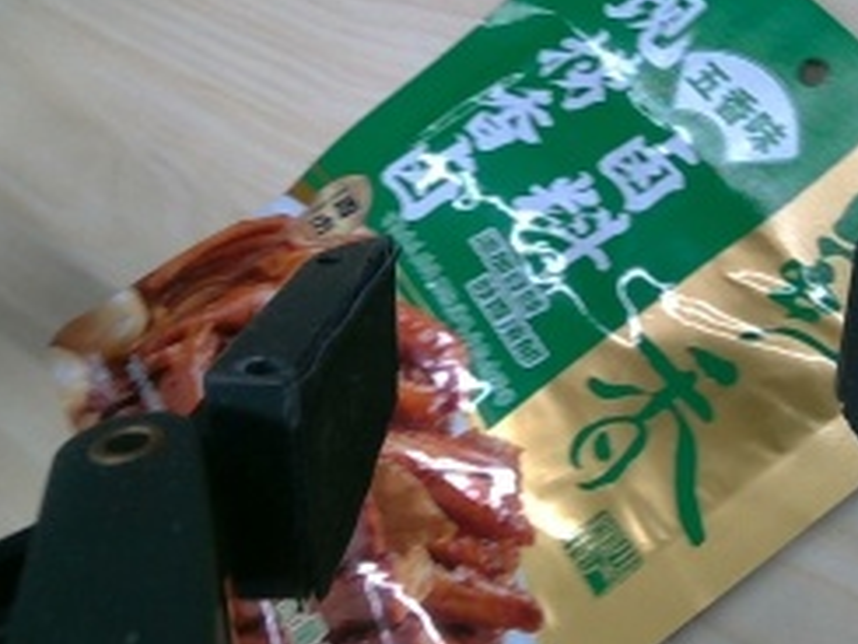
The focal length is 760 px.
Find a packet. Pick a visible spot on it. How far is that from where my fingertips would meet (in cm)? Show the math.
Where the fingertips would meet: pixel (606, 276), depth ≈ 11.2 cm
Packet: pixel (625, 176), depth ≈ 19.7 cm
Ahead = object depth − fingertip depth = 19.7 − 11.2 = 8.5 cm
Right of the fingertips ≈ 1.2 cm
Down from the fingertips ≈ -2.1 cm
Distance = √(ahead² + right² + down²) = √(8.5² + 1.2² + (-2.1)²) = 8.8 cm
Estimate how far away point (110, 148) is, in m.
0.255
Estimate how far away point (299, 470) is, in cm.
6.8
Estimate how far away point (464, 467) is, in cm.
18.0
